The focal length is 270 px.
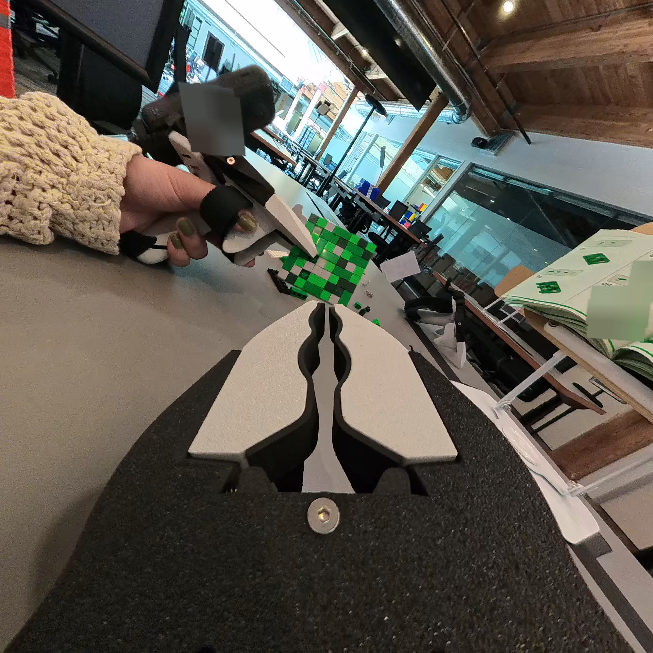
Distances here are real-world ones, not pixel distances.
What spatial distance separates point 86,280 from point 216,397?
0.18 m

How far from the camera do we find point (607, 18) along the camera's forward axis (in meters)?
2.66

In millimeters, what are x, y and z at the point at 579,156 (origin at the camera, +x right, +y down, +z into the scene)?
(3402, -2284, 3691)

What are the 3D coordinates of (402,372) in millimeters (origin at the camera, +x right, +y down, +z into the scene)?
(24, 14, 86)

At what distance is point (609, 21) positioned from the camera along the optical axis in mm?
2632

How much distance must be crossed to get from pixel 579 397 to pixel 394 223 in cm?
251.3

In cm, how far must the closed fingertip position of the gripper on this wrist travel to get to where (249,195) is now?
12.8

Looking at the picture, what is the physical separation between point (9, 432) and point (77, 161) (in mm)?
162

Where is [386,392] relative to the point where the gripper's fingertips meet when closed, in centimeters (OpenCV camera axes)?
(1.7, 2.9, -6.4)

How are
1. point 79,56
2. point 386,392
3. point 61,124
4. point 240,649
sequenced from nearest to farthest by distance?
point 240,649 → point 386,392 → point 61,124 → point 79,56

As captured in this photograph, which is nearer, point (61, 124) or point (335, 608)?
point (335, 608)

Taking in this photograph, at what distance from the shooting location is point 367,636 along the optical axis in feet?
0.12

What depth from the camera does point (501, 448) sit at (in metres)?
0.07

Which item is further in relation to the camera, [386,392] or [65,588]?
[386,392]

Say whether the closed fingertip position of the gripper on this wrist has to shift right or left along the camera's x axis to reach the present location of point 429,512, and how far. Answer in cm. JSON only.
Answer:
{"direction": "right", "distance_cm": 1.9}

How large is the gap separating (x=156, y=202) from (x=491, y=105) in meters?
6.34

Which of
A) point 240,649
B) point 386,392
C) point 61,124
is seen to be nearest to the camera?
point 240,649

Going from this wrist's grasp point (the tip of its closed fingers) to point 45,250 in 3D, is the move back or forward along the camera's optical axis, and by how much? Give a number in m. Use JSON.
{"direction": "forward", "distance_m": 0.039}

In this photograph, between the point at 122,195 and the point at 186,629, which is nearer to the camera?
the point at 186,629

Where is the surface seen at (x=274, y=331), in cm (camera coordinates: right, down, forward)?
(-2.0, 0.2, 10.4)

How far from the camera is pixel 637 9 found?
2471 mm

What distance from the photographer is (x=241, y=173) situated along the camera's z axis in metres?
0.20

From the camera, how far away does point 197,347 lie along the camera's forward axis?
19.9 cm

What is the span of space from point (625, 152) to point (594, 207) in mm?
639

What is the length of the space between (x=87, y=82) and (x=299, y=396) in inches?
43.83

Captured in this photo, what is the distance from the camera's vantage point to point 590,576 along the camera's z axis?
10.93 inches

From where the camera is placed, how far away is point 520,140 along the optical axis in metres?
4.50
